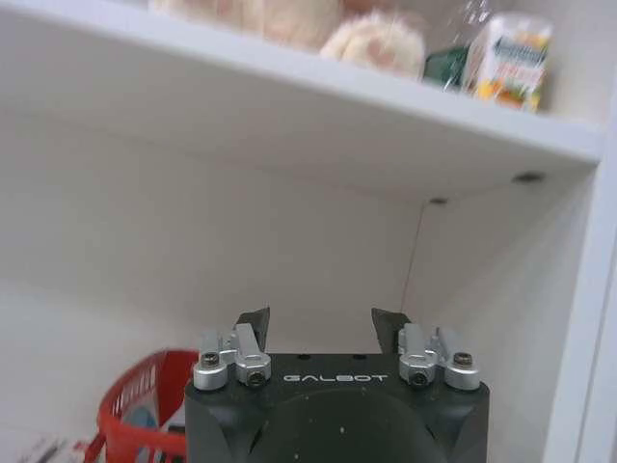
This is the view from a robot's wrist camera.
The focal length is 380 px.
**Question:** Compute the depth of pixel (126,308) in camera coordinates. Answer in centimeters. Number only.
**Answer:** 41.7

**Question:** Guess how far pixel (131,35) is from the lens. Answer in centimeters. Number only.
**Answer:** 18.3

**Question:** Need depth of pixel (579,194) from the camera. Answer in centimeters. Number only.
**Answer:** 20.9

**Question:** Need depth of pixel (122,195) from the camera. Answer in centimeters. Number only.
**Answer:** 41.8

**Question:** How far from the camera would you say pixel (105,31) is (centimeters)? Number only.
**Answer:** 18.2

